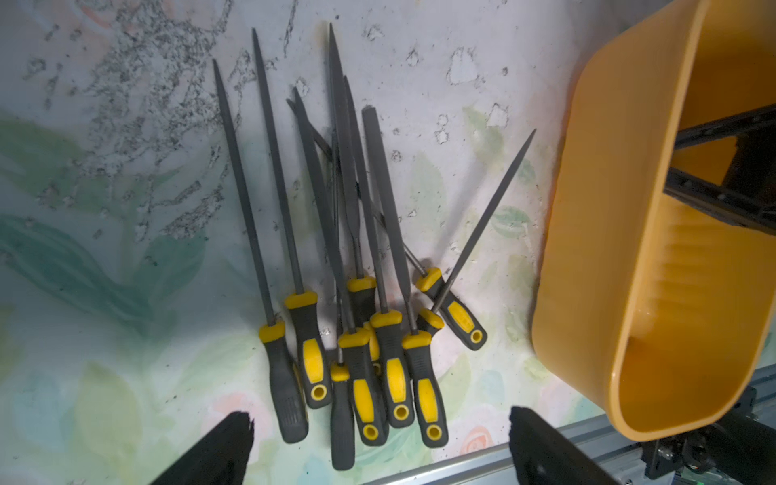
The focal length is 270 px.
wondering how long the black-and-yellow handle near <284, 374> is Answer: 6.0 cm.
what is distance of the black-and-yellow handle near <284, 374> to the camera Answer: 13.8 cm.
